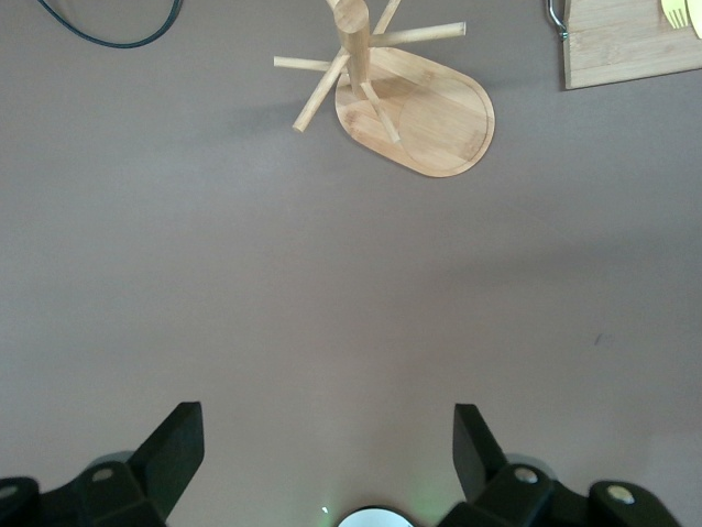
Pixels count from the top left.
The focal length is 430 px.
how much behind the wooden cutting board located at (615, 48) is the point at (48, 317)
I need it in millimeters. Leave out the unit. Answer: 136
how much behind the point at (484, 507) is the point at (314, 259)
I need it in millimeters. Leave out the unit. Answer: 542
Please estimate how far the wooden cutting board located at (615, 48) lies from the rack located at (423, 108). I need it in millimeters. Leave out the unit. Answer: 250
Quick one: the rack located at (423, 108) or the point at (1, 316), which is farther out from the camera? Answer: point at (1, 316)
What is the depth value of the point at (346, 130) in millimeters? Leave out the unit. Answer: 580
how far between the point at (504, 24) and the point at (1, 316)
I need it in millimeters. Leave out the unit. Answer: 860
How far would I have to move to get from the point at (346, 130) to the point at (314, 259) in a straight line in millimeters? Leave out the unit. Answer: 187
